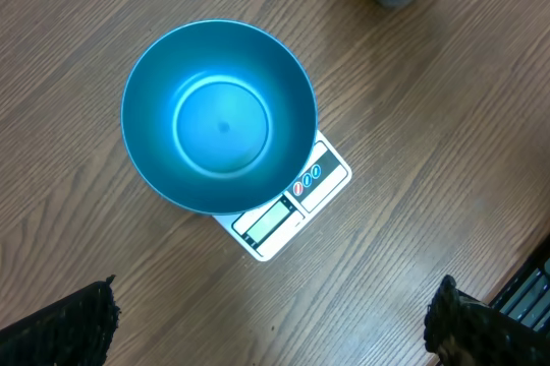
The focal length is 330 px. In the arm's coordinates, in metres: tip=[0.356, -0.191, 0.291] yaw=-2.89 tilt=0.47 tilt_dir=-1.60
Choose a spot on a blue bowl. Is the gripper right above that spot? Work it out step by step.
Blue bowl: pixel (219, 108)
Going straight down, the gripper lands at: (242, 212)
Error right in the picture: about -0.025 m
Error up in the picture: about 0.111 m
Picture right, in the arm's axes = (cos(yaw), sin(yaw)) = (cos(-2.89), sin(-2.89)) = (-0.969, -0.249)
Picture up, in the arm's axes = (-sin(yaw), cos(yaw)) = (0.249, -0.969)
Move = error right * picture right + error up * picture up = -0.025 * (-0.969, -0.249) + 0.111 * (0.249, -0.969) = (0.052, -0.101) m
Goal = tip + move = (0.356, -0.191) + (0.052, -0.101) = (0.408, -0.292) m
Distance to move = sqrt(0.052^2 + (-0.101)^2) = 0.114 m
Lined up (within 0.02 m)? 0.114 >= 0.02, so no
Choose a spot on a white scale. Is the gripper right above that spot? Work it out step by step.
White scale: pixel (262, 228)
Going straight down, the gripper lands at: (242, 212)
Error right in the picture: about 0.022 m
Error up in the picture: about -0.018 m
Picture right, in the arm's axes = (cos(yaw), sin(yaw)) = (cos(-2.89), sin(-2.89)) = (-0.969, -0.249)
Picture up, in the arm's axes = (-sin(yaw), cos(yaw)) = (0.249, -0.969)
Move = error right * picture right + error up * picture up = 0.022 * (-0.969, -0.249) + (-0.018) * (0.249, -0.969) = (-0.026, 0.012) m
Goal = tip + move = (0.356, -0.191) + (-0.026, 0.012) = (0.330, -0.179) m
Distance to move = sqrt((-0.026)^2 + 0.012^2) = 0.029 m
Lined up (within 0.02 m)? 0.029 >= 0.02, so no
